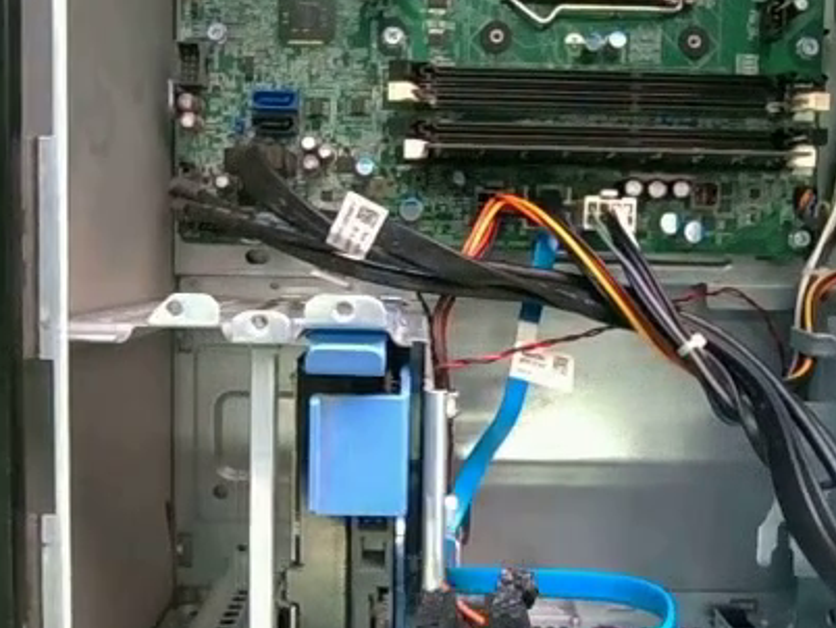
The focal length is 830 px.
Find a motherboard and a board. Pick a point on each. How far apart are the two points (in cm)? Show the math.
Motherboard: pixel (452, 1), depth: about 30.9 cm
Board: pixel (271, 13), depth: about 30.9 cm
Offset in the image plane: about 6.8 cm
Depth offset = 30.9 - 30.9 = 0.0 cm
Straight-line distance = sqrt(offset in the image plane^2 + depth offset^2) = sqrt(6.8^2 + 0.0^2) = 6.8 cm
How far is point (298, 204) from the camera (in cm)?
25.0
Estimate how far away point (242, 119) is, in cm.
30.9
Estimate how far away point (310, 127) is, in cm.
31.1
